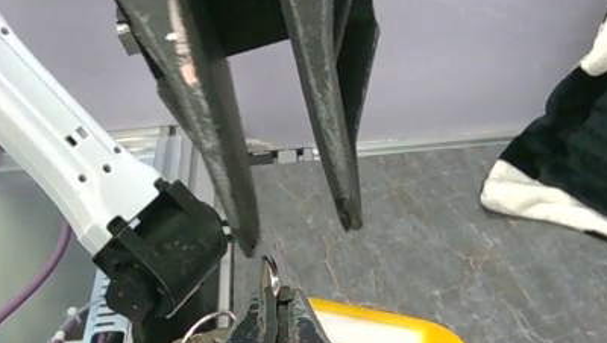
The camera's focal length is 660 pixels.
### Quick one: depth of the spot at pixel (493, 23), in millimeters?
Looks like 727 millimeters.

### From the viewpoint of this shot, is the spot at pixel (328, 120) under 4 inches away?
No.

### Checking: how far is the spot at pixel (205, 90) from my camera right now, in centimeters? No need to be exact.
Roughly 15 centimeters.

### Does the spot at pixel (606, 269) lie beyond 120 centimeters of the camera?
No.

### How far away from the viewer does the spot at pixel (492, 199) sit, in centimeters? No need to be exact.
Its depth is about 64 centimeters.

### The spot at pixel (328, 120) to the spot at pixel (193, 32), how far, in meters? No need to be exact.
It's about 0.04 meters.

